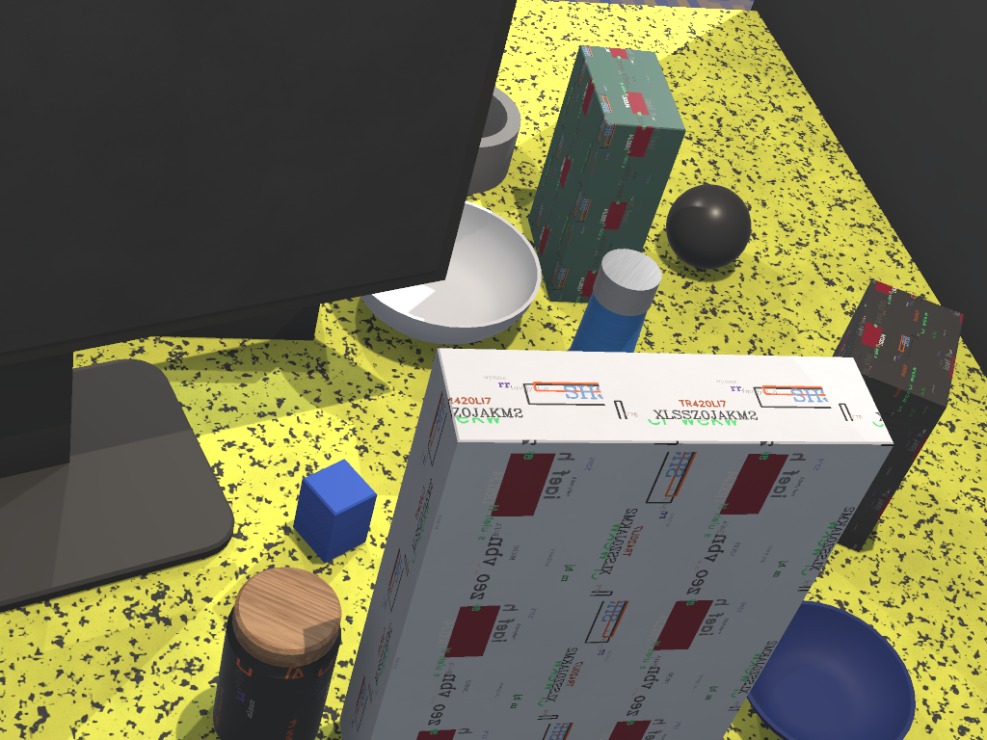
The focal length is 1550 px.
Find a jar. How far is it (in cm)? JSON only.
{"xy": [278, 657], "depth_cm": 78.7}
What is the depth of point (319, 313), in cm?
112.3
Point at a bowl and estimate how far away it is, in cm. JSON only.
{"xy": [834, 680], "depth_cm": 98.1}
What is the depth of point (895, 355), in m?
0.992
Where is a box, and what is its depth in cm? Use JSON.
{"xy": [603, 167], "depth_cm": 109.7}
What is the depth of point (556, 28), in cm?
146.6
